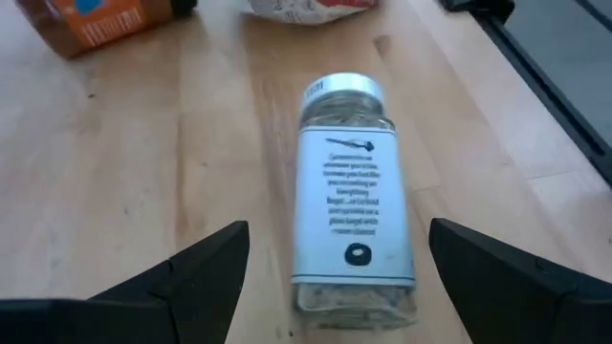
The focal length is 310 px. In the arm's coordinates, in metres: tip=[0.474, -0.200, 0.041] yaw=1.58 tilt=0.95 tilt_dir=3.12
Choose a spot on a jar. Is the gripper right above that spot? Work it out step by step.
Jar: pixel (354, 204)
Spot straight below the gripper: (337, 229)
Offset right in the image ≈ 0.006 m
Offset up in the image ≈ 0.009 m
Image right, in the arm's axes = (cos(yaw), sin(yaw)) = (cos(1.58), sin(1.58)) = (-0.009, 1.000)
Image up, in the arm's axes = (-sin(yaw), cos(yaw)) = (-1.000, -0.009)
Move = offset right × image right + offset up × image up = 0.006 × (-0.009, 1.000) + 0.009 × (-1.000, -0.009) = (-0.009, 0.006) m
Target = tip + move = (0.474, -0.200) + (-0.009, 0.006) = (0.465, -0.194) m
Distance to move = √((-0.009)² + 0.006²) = 0.011 m
Lined up (within 0.02 m)? 0.011 < 0.02, so yes
